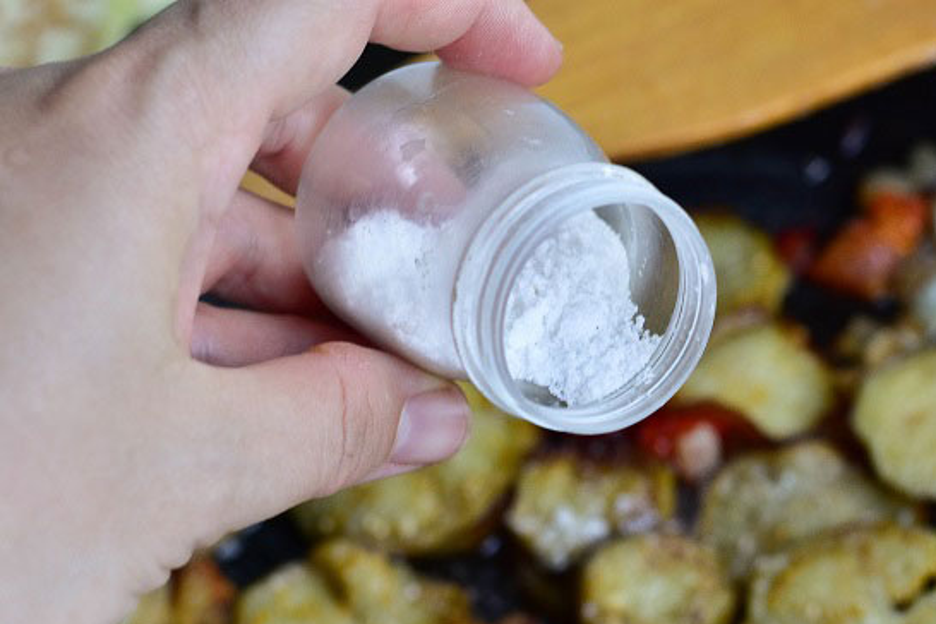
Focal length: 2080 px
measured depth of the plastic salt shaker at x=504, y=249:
12.0 inches.
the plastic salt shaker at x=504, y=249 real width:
1.7 inches.
